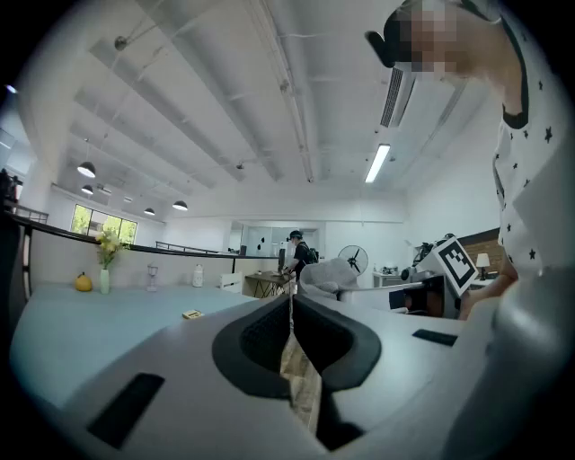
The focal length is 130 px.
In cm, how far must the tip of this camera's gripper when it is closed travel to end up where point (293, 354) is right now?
166.3

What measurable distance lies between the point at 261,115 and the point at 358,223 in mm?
3545

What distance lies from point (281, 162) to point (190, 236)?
4.438m

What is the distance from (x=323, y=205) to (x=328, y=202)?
0.528ft

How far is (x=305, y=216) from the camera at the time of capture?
158.09 inches

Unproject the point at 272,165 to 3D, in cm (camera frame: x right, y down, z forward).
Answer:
(-46.7, -188.8, 382.3)

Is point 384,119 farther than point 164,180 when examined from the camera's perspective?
No

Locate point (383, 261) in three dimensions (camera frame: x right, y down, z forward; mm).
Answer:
(2584, 903, 3212)

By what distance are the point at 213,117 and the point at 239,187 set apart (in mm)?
2702

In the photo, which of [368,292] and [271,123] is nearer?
[368,292]

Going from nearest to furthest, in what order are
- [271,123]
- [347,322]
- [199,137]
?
[347,322] → [271,123] → [199,137]

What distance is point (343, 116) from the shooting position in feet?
6.258

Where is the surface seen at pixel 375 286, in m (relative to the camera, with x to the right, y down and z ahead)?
(2.242, 1.485, 3.012)

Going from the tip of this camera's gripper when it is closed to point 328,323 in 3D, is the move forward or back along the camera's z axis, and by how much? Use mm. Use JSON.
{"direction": "back", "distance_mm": 44}

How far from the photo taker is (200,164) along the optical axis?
361.5 centimetres

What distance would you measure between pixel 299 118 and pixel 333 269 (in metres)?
2.623

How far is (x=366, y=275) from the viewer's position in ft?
10.649

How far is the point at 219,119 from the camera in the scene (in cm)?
223.9

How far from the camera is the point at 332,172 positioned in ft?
12.074

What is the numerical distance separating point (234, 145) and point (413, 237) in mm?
5359

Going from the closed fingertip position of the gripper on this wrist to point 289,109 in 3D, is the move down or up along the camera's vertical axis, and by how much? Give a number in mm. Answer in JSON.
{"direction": "up", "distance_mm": 2045}

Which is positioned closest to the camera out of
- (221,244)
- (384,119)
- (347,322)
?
(347,322)

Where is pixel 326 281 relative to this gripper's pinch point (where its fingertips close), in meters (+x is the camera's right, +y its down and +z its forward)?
(0.038, 0.010, 0.044)

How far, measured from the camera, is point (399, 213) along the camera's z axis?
10.968 ft

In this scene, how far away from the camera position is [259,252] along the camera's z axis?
560.0 centimetres

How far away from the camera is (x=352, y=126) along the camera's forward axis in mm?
2068

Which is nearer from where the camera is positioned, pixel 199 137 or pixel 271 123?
pixel 271 123
